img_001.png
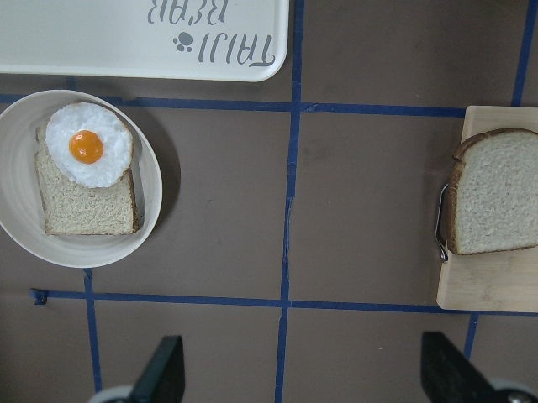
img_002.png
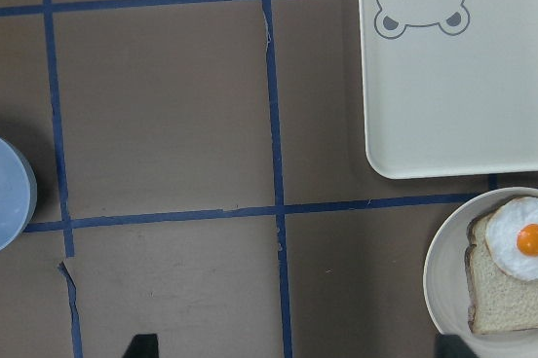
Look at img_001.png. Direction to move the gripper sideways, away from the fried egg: right.
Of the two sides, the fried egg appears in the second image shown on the right.
